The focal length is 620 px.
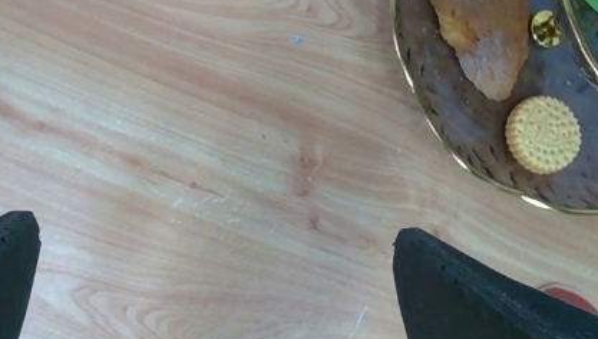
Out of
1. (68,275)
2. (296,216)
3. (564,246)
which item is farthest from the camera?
(564,246)

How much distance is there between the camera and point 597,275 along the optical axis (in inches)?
16.90

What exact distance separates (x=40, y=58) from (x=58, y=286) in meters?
0.132

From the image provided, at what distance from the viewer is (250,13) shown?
1.224 feet

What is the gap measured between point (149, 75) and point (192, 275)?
0.120m

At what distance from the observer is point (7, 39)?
13.20 inches

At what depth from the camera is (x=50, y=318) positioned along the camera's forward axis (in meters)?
0.338

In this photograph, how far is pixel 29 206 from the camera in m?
0.337

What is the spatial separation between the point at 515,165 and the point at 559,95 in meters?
0.060

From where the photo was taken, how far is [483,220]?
1.344 feet

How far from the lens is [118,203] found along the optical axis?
0.350 m

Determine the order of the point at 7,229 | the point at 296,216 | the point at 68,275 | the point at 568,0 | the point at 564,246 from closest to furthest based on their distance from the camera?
the point at 7,229 < the point at 568,0 < the point at 68,275 < the point at 296,216 < the point at 564,246

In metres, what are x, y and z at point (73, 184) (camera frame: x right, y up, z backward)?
(-0.130, -0.009, -0.343)

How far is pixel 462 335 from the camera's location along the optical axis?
11.1 centimetres

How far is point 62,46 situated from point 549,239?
0.327 metres

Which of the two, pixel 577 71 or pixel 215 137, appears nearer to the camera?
pixel 215 137

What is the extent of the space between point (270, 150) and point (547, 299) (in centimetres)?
27.8

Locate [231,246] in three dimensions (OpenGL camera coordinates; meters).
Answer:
(-0.041, -0.045, -0.367)

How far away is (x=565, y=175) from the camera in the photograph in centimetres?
41.1

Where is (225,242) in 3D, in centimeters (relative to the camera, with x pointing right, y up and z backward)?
(-4.4, -4.3, -36.6)

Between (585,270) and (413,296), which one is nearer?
(413,296)
